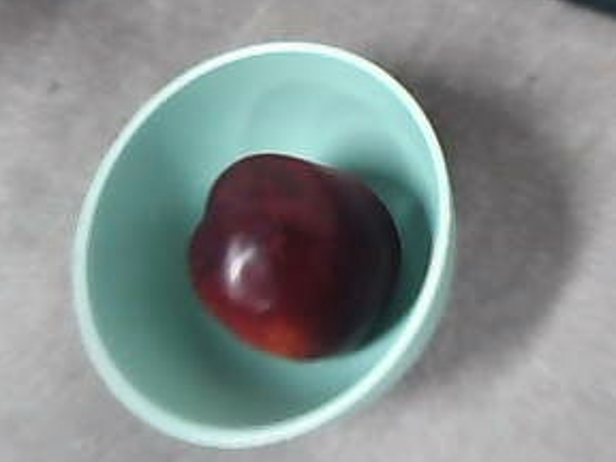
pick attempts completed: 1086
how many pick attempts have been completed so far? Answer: 1086 pick attempts have been completed.
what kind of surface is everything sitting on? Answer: it's a plain grey surface with a slightly mottled look.
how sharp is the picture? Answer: it's a bit soft and blurry, without much fine detail.
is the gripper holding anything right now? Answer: nothing that can be seen
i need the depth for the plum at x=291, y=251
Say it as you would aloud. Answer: twenty-six centimetres
